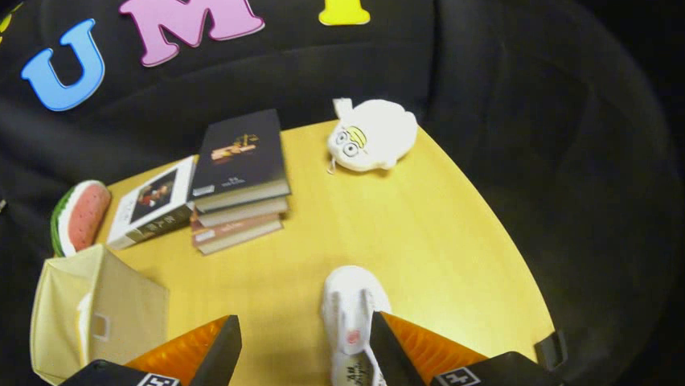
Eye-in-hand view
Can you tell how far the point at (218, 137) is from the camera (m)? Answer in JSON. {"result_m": 0.505}
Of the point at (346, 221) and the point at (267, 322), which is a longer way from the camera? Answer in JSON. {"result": "point at (346, 221)"}
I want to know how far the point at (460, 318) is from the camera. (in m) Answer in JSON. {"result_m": 0.310}
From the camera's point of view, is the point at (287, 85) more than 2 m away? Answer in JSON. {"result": false}
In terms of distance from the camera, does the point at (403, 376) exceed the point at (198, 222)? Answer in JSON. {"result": false}
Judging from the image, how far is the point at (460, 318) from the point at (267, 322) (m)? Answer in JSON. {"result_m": 0.285}
